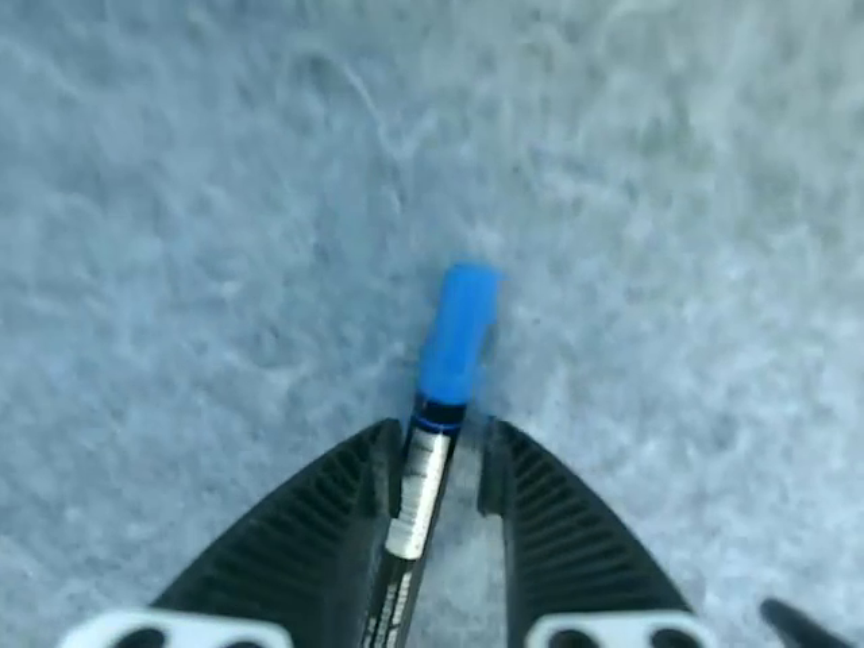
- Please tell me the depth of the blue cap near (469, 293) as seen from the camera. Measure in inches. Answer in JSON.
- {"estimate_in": 4.5}
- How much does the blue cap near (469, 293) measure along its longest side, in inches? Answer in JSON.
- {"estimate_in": 1.1}
